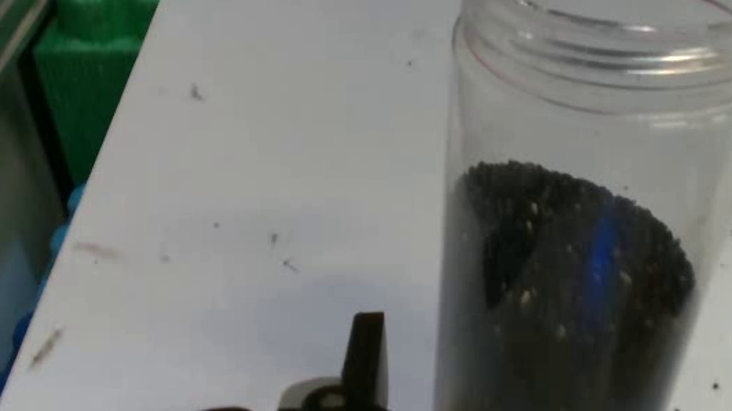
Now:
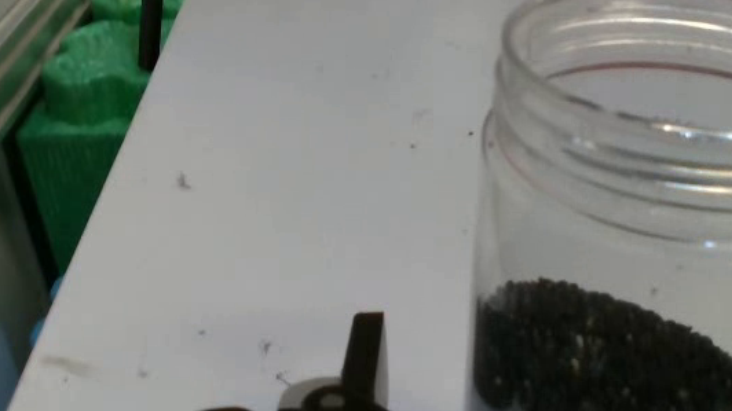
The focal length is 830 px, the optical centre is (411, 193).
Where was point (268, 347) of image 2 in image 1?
[276, 237]
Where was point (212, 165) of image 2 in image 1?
[222, 78]
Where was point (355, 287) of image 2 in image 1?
[355, 189]
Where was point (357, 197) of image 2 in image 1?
[357, 109]
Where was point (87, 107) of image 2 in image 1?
[99, 25]
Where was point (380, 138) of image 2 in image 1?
[380, 55]
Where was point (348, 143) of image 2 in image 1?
[350, 59]
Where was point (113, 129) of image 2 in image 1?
[125, 47]
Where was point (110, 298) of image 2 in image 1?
[132, 195]
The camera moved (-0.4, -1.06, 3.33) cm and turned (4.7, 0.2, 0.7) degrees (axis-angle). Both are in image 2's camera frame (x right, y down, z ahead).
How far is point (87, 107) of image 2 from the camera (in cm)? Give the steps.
Match in image 1: (99, 25)
Lens distortion: small
Without the rotation = (99, 25) rotated by (-4.7, -0.2, -0.7) degrees = (98, 98)
Parallax in x = 98 - 87 = 11 px
Pixels from centre = 98 - 411 = -313 px
Depth = (focal length * move right - pixels from centre * move ahead) / parallax = (830 * (-0.4) - (-313) * 3.33) / 11 = (-332 - (-1042.29)) / 11 = 710.29 / 11 = 64.6 cm
